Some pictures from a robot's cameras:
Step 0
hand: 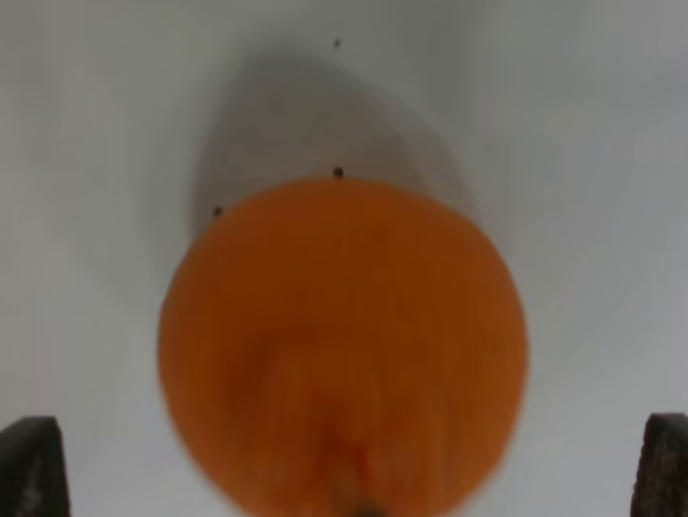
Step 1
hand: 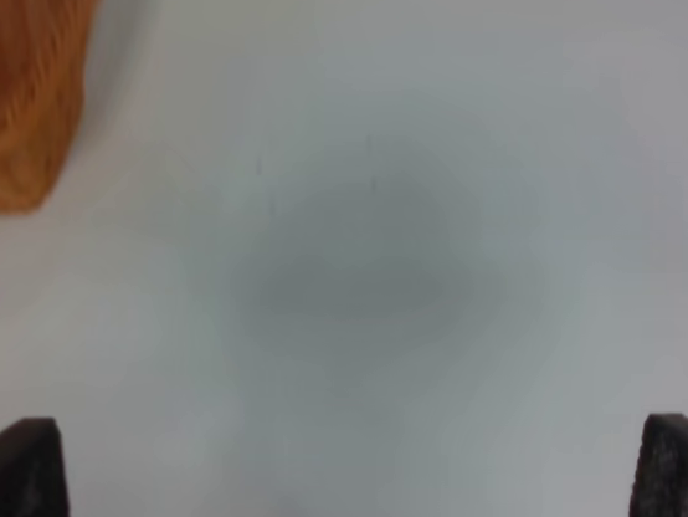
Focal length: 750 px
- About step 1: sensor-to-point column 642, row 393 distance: 39 cm
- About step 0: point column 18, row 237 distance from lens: 21 cm
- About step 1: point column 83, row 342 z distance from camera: 42 cm
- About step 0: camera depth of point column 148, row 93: 20 cm
